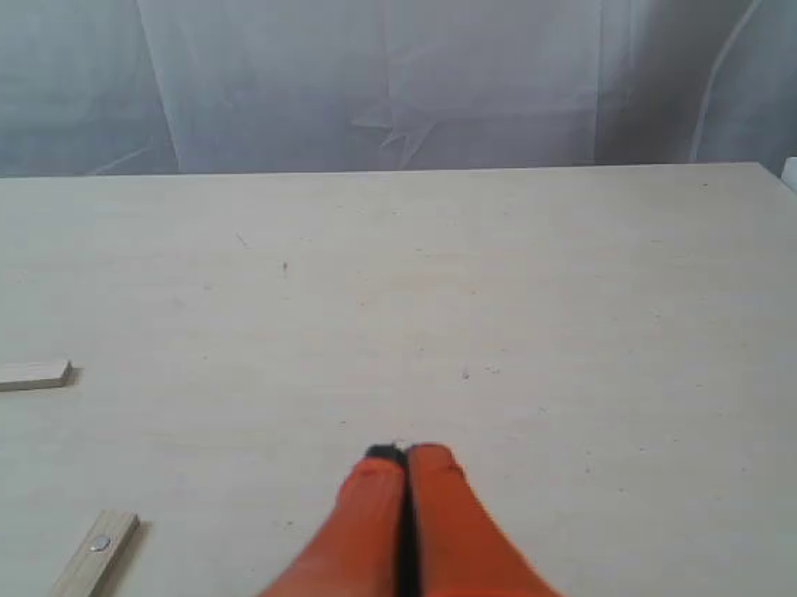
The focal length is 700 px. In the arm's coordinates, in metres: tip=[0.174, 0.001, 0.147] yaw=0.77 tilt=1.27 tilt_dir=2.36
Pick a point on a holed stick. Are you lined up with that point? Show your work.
Holed stick: at (70, 594)
Going straight down, the gripper lands: below the image
Offset right in the image ≈ -0.150 m
Offset up in the image ≈ 0.088 m
Image right, in the arm's axes = (cos(yaw), sin(yaw)) = (cos(0.77), sin(0.77)) = (0.718, 0.696)
Image up, in the arm's axes = (-sin(yaw), cos(yaw)) = (-0.696, 0.718)
Move = offset right · image right + offset up · image up = -0.150 · (0.718, 0.696) + 0.088 · (-0.696, 0.718) = (-0.169, -0.041) m
Goal = tip + move = (0.174, 0.001) + (-0.169, -0.041) = (0.005, -0.040) m
Distance to move = √((-0.169)² + (-0.041)²) = 0.174 m
Lined up (within 0.02 m)? 0.174 ≥ 0.02, so no
